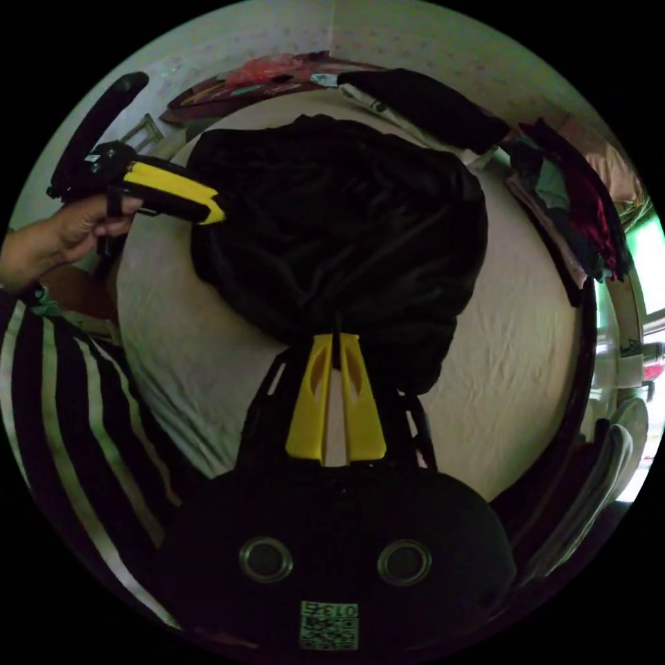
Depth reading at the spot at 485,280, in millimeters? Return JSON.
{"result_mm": 211}

